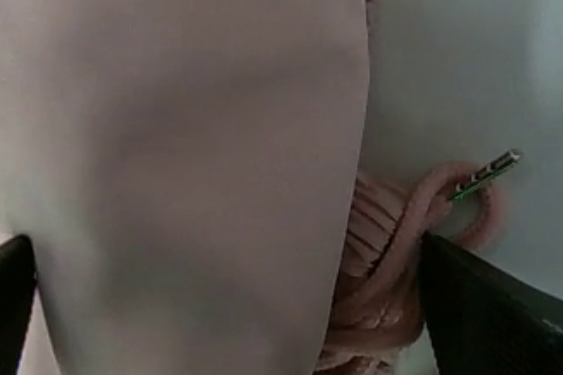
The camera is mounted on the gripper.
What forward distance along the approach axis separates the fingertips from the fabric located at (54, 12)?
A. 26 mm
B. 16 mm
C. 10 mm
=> A
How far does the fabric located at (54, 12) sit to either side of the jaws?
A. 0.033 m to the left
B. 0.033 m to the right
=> A
